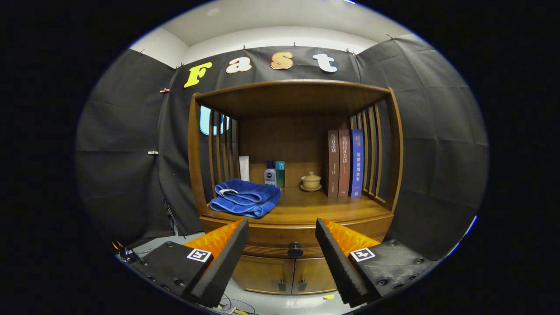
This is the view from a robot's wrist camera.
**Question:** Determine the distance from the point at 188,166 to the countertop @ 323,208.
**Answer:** about 116 cm

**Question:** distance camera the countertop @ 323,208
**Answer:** about 39 cm

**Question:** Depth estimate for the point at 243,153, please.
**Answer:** about 68 cm

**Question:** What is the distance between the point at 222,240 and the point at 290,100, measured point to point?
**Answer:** about 43 cm

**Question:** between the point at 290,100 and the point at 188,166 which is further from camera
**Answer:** the point at 188,166

